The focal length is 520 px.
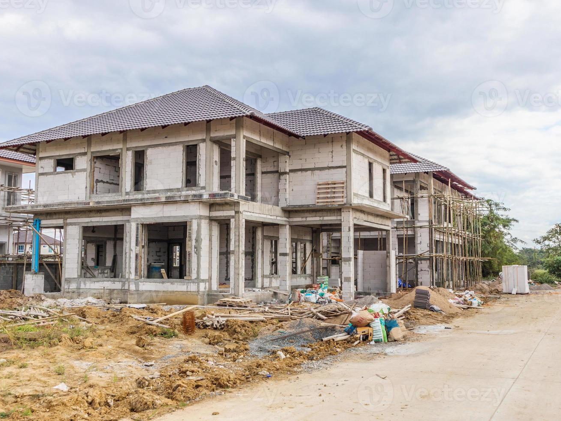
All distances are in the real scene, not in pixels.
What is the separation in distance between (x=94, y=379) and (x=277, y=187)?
1467 cm

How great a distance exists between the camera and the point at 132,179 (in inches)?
811

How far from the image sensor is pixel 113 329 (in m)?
12.4

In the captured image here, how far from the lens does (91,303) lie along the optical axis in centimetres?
1874

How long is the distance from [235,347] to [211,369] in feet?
7.15

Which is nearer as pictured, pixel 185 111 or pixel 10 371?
pixel 10 371

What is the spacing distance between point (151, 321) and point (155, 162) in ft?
28.4

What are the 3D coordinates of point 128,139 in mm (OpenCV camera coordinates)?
(-6044, -2811, 20768)

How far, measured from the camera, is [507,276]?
1220 inches

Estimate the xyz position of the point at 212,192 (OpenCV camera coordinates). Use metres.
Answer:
(-2.37, -0.64, 18.21)

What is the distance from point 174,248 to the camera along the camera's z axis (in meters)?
24.7

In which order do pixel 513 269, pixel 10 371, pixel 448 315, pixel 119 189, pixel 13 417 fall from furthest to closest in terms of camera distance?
pixel 513 269 > pixel 119 189 > pixel 448 315 > pixel 10 371 > pixel 13 417

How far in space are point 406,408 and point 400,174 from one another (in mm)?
24989

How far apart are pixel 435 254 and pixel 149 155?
15568 millimetres

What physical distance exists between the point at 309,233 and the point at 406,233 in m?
7.27

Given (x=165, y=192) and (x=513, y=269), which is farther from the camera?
(x=513, y=269)

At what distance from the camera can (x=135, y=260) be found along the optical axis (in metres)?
19.7

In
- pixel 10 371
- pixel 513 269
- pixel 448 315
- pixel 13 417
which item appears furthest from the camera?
pixel 513 269

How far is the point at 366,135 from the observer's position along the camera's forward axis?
21.5 metres

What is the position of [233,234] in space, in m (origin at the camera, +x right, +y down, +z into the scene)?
(-1.64, 0.84, 18.26)

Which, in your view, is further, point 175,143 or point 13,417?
point 175,143

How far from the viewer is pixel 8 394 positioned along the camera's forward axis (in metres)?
7.06

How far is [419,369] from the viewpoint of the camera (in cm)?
884
